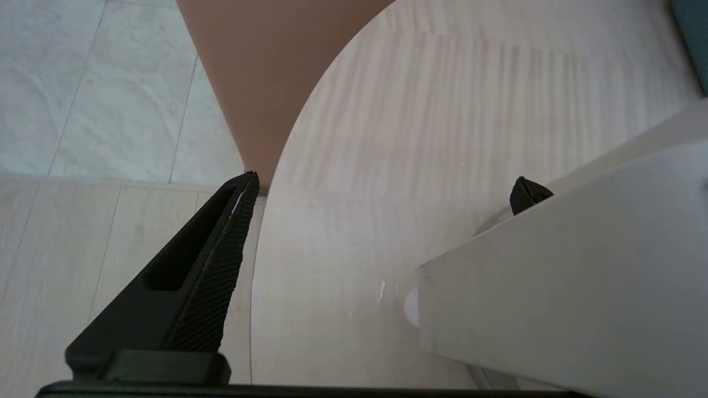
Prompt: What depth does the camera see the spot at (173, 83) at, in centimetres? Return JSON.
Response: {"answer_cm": 108.1}

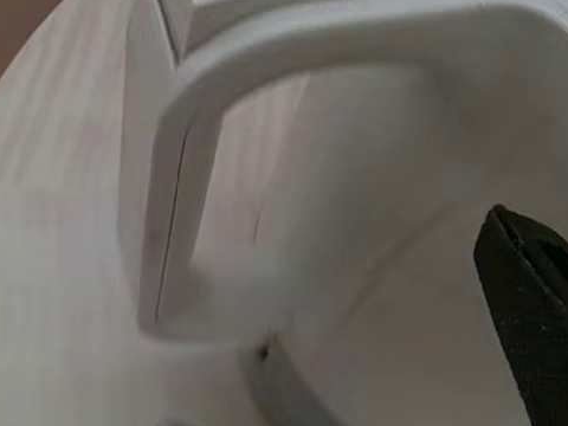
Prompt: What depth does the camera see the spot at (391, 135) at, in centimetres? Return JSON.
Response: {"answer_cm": 17.8}

